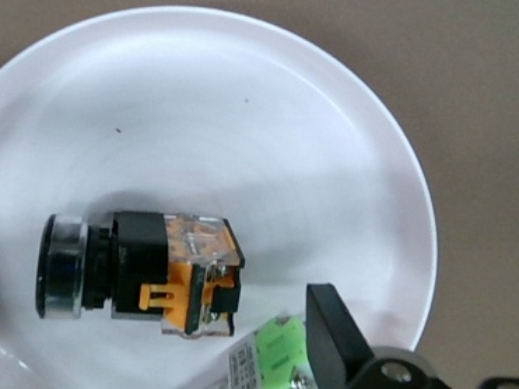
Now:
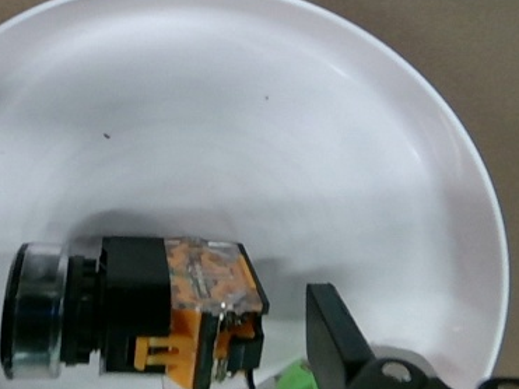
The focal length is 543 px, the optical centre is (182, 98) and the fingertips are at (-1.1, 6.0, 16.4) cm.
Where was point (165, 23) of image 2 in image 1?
[166, 41]
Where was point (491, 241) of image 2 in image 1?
[425, 220]
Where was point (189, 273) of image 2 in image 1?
[183, 238]
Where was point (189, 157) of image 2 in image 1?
[184, 148]
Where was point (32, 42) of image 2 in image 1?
[60, 56]
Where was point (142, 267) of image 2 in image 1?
[145, 231]
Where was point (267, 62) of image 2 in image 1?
[247, 73]
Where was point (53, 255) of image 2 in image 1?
[76, 223]
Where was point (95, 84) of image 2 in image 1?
[109, 89]
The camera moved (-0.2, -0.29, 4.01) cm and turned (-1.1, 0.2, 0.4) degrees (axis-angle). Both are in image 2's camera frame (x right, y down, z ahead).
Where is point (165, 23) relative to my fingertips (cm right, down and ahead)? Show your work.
In image 1: (166, 41)
Lens distortion: small
Corrected for the turn = (166, 41) rotated by (1.1, -0.2, -0.4) degrees = (164, 31)
Disparity in y = 31 − 23 = 8 px, too small to triangulate
Estimated depth ≈ 14.8 cm
Right of the camera = (x − centre x) × depth ÷ focal length = (165 − 182) × 14.8 ÷ 543 = -0.5 cm
Down from the camera = (y − centre y) × depth ÷ focal length = (23 − 98) × 14.8 ÷ 543 = -2.0 cm
Offset = (right, down, depth) − fingertips = (-0.5, -2.0, 14.8) − (-1.1, 6.0, 16.4) = (0.6, -8.0, -1.6) cm
Between the fingers? no
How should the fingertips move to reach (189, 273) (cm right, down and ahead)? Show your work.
In image 1: (183, 238)
Lens distortion: small
Corrected for the turn = (183, 238) rotated by (1.1, -0.2, -0.4) degrees = (182, 227)
Disparity in y = 227 − 273 = -46 px
Pixels from centre = 227 − 98 = 129 px
Depth = (focal length × move down − pixels from centre × move ahead) ÷ disparity = (543 × (-0.29) − 129 × 4.01) ÷ (-46) = (-157.47 − 517.29) ÷ (-46) = -674.76 ÷ (-46) = 14.7 cm
Right of the camera = (x − centre x) × depth ÷ focal length = (189 − 182) × 14.7 ÷ 543 = 0.2 cm
Down from the camera = (y − centre y) × depth ÷ focal length = (273 − 98) × 14.7 ÷ 543 = 4.7 cm
Offset = (right, down, depth) − fingertips = (0.2, 4.7, 14.7) − (-1.1, 6.0, 16.4) = (1.3, -1.3, -1.7) cm
Between the fingers? maybe
